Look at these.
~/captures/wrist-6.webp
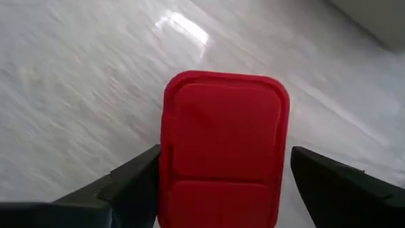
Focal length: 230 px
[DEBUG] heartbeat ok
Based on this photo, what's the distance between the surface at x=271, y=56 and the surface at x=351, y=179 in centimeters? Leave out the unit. 10.7
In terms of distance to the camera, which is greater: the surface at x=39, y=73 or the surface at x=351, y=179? surface at x=39, y=73
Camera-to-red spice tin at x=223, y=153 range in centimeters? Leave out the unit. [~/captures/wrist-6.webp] 8.0
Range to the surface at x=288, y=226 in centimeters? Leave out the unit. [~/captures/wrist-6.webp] 16.6
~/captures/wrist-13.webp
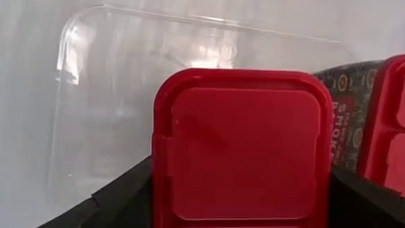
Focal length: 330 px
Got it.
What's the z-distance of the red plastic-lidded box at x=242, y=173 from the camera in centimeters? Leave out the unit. 8.3
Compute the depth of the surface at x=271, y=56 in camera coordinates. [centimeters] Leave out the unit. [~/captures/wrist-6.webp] 15.8
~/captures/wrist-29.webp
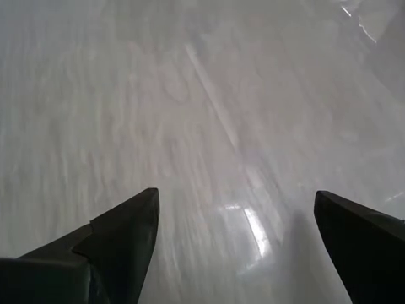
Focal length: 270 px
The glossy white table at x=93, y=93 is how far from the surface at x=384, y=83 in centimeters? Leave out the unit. 17.0
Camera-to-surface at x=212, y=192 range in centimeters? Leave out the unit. 12.5
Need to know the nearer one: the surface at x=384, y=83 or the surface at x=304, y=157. surface at x=304, y=157
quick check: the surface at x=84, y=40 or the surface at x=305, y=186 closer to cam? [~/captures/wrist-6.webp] surface at x=305, y=186
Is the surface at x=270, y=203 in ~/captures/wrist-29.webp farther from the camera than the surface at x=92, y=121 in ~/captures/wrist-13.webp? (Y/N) N
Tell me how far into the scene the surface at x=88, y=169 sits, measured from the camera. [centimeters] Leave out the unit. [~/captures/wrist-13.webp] 18.2
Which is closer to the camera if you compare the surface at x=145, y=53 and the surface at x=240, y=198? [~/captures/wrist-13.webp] surface at x=240, y=198
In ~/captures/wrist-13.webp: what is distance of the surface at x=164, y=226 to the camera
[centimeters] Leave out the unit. 8.3
